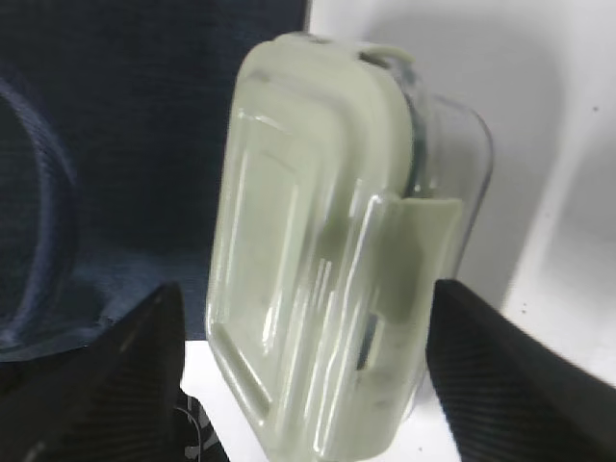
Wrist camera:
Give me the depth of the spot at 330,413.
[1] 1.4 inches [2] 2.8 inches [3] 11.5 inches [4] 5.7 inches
[4]
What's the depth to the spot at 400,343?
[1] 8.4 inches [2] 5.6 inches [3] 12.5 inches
[2]
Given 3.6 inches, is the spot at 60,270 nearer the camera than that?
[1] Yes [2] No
[2]
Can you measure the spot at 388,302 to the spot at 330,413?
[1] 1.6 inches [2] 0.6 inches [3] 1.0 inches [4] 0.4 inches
[1]
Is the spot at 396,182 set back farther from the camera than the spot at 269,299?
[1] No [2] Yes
[1]
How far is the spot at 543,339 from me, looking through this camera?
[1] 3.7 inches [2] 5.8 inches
[2]
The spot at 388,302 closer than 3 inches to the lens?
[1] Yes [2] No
[2]
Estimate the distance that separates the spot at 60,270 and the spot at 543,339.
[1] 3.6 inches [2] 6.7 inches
[2]
